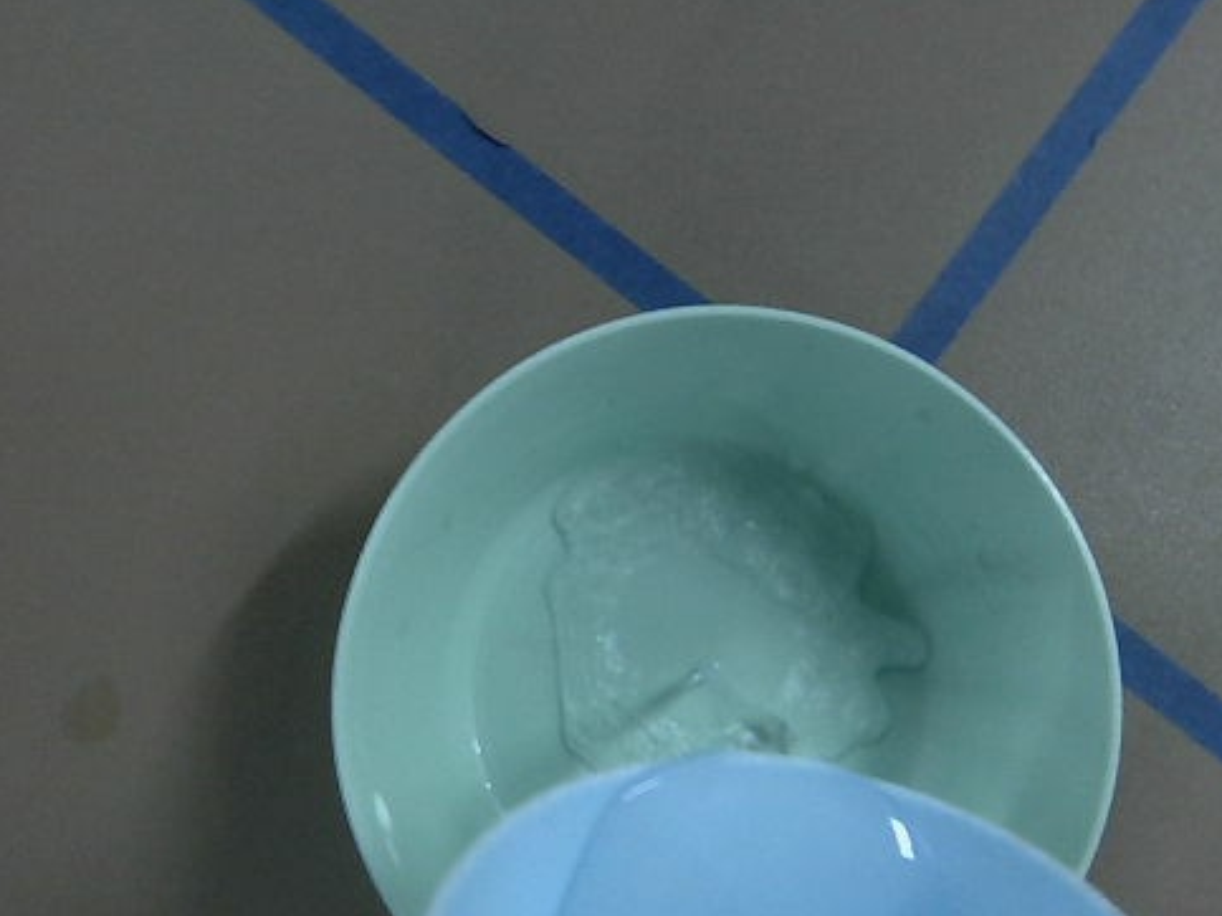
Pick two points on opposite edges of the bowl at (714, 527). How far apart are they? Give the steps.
True span ≈ 11.6 cm
Edge pixels: (337, 640), (1093, 569)
Apparent span = sqrt((1093 - 337)^2 + (640 - 569)^2) = 759 px
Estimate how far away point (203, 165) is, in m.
0.229
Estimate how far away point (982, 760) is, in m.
0.200
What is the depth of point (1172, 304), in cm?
23.5
